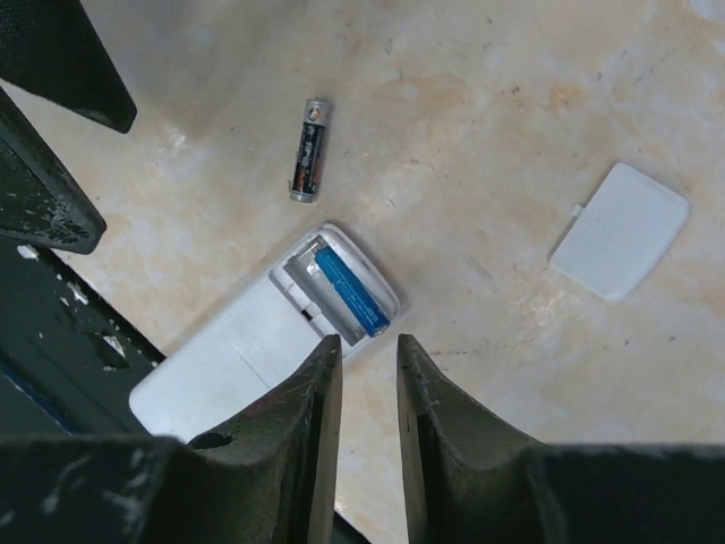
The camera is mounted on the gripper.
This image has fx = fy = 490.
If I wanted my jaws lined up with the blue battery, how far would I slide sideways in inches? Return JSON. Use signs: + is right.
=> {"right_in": -0.5}
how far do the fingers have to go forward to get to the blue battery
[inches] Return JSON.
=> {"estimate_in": 2.0}
